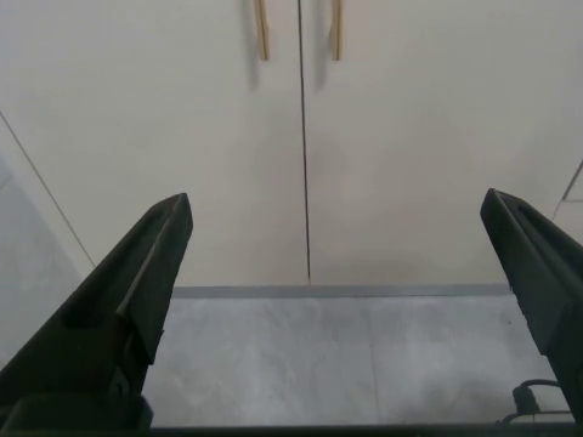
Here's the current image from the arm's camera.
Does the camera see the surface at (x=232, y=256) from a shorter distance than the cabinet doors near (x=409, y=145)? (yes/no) No
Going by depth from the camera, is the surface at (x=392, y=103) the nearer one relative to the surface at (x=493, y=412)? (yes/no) Yes
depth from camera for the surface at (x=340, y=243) 669 millimetres
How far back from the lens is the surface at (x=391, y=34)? 437 millimetres
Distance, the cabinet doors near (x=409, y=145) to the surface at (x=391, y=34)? 151 millimetres
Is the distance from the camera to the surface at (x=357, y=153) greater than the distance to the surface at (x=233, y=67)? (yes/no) Yes
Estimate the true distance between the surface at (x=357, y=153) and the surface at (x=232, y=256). 288 millimetres
